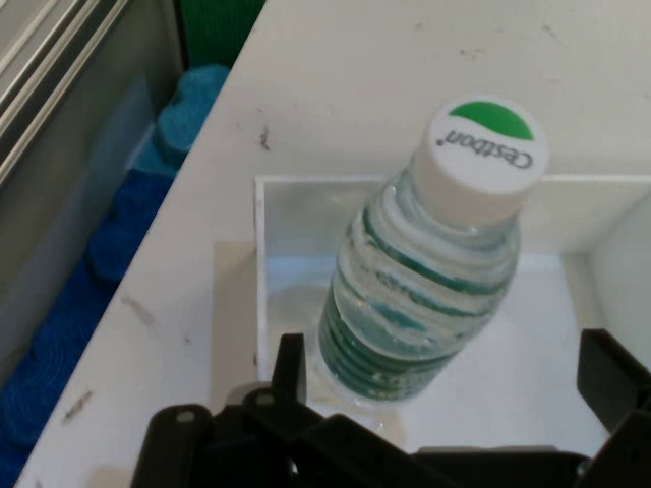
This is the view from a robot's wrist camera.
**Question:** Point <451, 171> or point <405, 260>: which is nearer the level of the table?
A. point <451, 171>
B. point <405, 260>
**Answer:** B. point <405, 260>

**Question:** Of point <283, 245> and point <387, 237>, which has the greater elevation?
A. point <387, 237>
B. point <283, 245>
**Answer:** A. point <387, 237>

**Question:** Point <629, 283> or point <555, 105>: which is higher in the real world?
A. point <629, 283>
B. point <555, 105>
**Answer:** A. point <629, 283>

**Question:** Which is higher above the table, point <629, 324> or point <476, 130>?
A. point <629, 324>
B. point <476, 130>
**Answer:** B. point <476, 130>

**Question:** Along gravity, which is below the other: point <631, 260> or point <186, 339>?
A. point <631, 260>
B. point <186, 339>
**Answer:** B. point <186, 339>

